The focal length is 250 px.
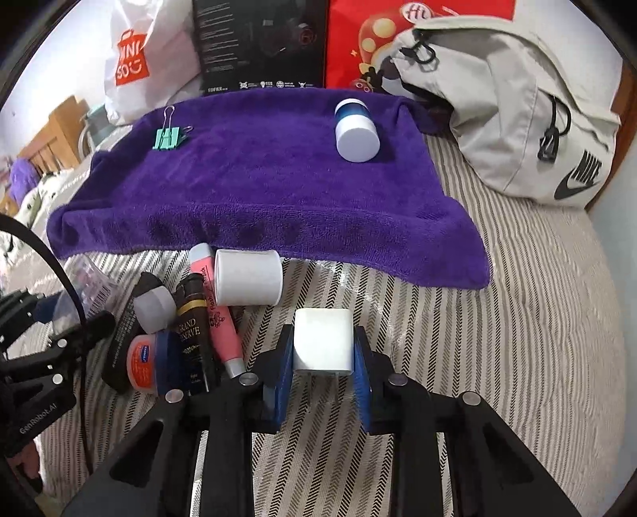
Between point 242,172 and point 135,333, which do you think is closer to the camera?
point 135,333

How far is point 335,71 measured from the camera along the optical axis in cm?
24.6

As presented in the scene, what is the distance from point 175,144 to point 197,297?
210 millimetres

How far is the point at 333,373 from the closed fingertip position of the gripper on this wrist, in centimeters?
3.0

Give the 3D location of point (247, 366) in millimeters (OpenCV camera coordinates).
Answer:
(-39, 49, 116)

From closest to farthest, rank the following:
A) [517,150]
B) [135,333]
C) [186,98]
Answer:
[135,333]
[517,150]
[186,98]

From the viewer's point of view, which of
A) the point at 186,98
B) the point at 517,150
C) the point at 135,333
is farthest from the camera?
the point at 186,98

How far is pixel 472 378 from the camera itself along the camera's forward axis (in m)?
0.11

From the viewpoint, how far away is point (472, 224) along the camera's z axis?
0.13 m

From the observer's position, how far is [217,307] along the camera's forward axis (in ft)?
0.39

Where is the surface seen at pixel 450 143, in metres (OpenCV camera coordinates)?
(0.153, -0.154, 0.240)

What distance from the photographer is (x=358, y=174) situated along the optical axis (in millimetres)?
186

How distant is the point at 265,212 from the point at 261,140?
0.14 m

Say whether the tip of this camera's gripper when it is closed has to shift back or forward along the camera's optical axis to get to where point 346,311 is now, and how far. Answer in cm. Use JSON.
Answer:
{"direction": "back", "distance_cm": 2.0}

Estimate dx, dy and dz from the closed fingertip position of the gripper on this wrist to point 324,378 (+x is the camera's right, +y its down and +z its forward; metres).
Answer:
(-0.001, 0.017, -0.015)

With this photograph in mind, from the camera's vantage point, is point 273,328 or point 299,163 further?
point 299,163

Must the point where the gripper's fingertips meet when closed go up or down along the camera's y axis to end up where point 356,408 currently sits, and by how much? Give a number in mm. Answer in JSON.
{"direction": "down", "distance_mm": 31}

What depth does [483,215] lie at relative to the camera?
0.18 metres

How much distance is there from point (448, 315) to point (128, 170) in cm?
33.8

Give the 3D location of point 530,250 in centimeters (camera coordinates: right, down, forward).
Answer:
(18.6, -1.8, 16.3)

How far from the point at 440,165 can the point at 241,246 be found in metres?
0.20

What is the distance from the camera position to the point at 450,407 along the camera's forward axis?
63 millimetres

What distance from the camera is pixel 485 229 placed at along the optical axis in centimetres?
17.0

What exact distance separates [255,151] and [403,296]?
0.18 m

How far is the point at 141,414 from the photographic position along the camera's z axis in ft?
0.30

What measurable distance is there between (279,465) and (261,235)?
0.403 feet

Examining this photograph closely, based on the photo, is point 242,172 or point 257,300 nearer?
point 257,300
